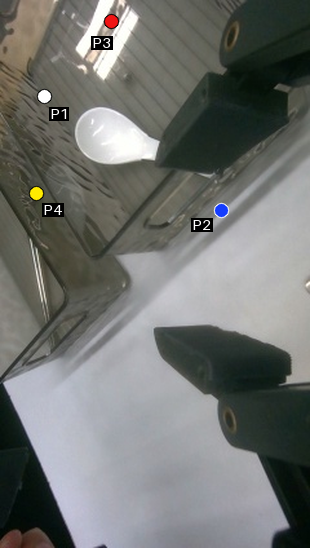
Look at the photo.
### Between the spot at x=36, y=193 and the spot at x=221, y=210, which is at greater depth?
The spot at x=36, y=193

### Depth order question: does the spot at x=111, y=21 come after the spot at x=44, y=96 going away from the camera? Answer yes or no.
No

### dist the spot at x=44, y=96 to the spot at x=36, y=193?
~124 mm

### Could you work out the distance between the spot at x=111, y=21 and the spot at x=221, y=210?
~191 mm

